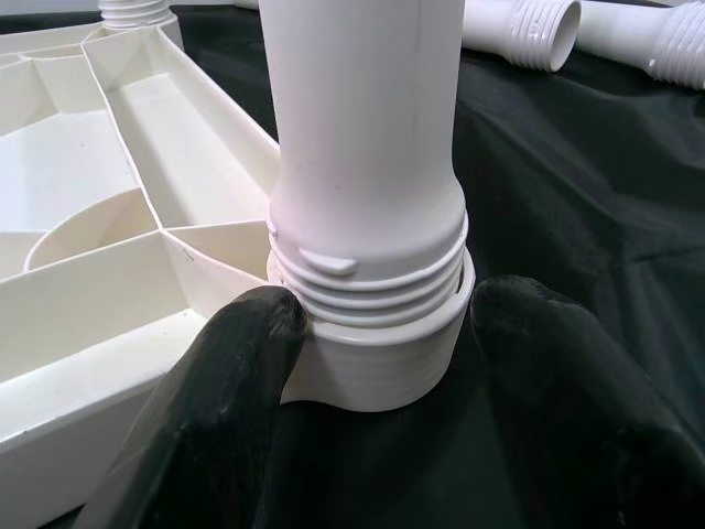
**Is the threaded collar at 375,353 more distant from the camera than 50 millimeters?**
Yes

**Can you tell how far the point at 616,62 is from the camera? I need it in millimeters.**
Seen from the camera, the point at 616,62 lies at a depth of 306 millimeters.

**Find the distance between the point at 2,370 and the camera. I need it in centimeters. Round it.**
The point at 2,370 sits 12 centimeters from the camera.

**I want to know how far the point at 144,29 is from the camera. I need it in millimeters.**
The point at 144,29 is at a depth of 323 millimeters.

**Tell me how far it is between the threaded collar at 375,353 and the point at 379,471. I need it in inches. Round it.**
The segment joining the threaded collar at 375,353 and the point at 379,471 has a length of 1 inch.

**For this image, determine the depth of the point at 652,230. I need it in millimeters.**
The distance from the camera to the point at 652,230 is 152 millimeters.

